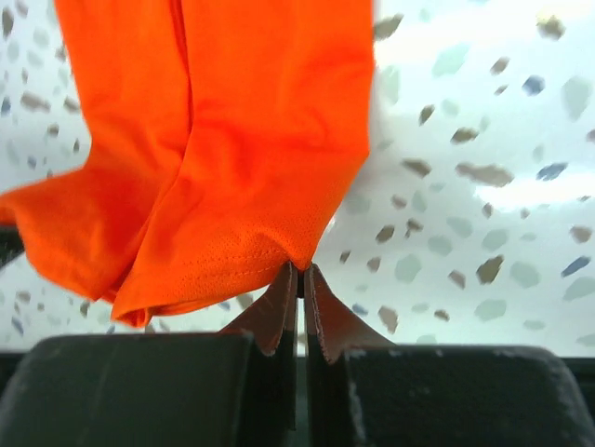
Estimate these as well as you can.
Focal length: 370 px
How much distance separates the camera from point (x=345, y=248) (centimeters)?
25.2 centimeters

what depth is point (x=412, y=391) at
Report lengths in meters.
0.031 meters

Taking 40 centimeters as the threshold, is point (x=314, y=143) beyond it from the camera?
no

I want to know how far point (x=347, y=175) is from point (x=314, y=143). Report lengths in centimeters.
2.9 centimeters

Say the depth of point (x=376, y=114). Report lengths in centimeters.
22.2 centimeters

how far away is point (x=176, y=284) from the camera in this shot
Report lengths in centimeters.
16.4 centimeters

